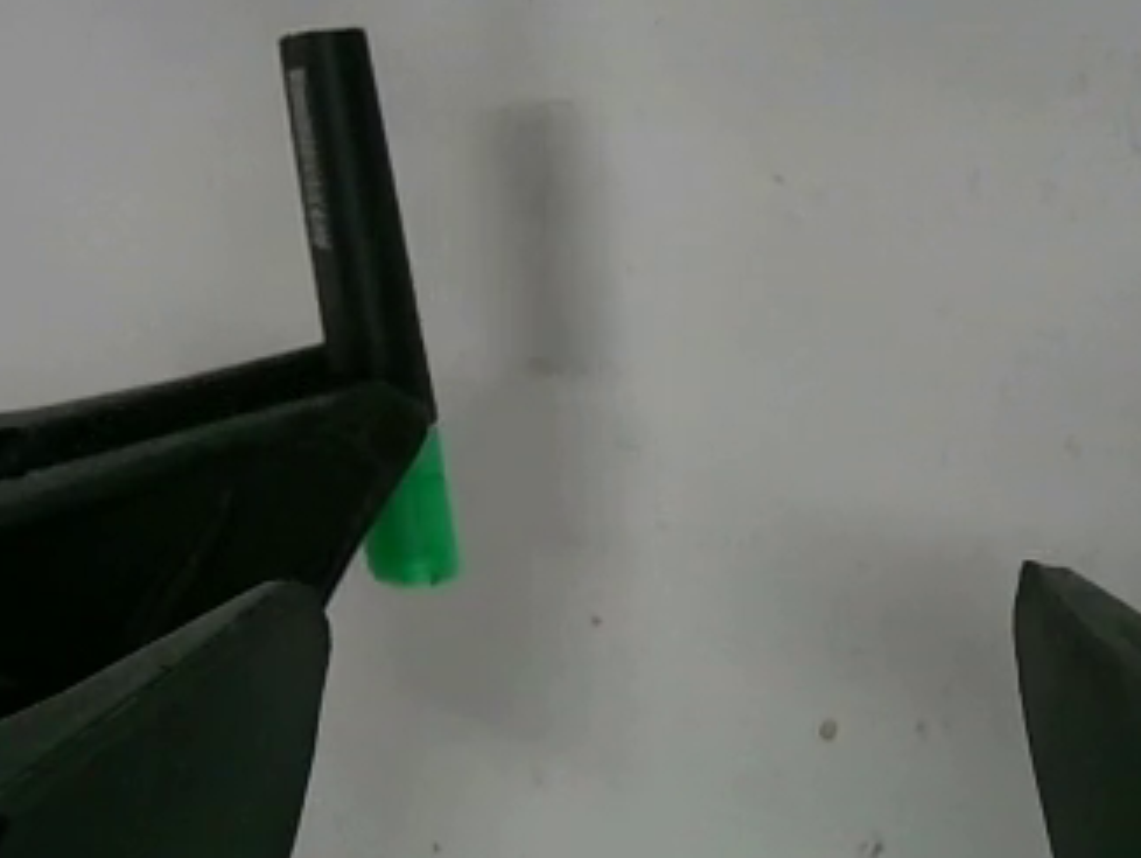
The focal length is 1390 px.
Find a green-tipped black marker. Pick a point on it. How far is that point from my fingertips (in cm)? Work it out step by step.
Where the fingertips would meet: pixel (668, 602), depth ≈ 14.9 cm
Green-tipped black marker: pixel (365, 281), depth ≈ 25.2 cm
Ahead = object depth - fingertip depth = 25.2 - 14.9 = 10.3 cm
Right of the fingertips ≈ -5.9 cm
Down from the fingertips ≈ -4.5 cm
Total distance = sqrt(ahead^2 + right^2 + down^2) = sqrt(10.3^2 + (-5.9)^2 + (-4.5)^2) = 12.7 cm
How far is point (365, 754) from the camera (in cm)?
42.3
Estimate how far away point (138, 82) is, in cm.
42.7
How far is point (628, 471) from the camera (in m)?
0.316
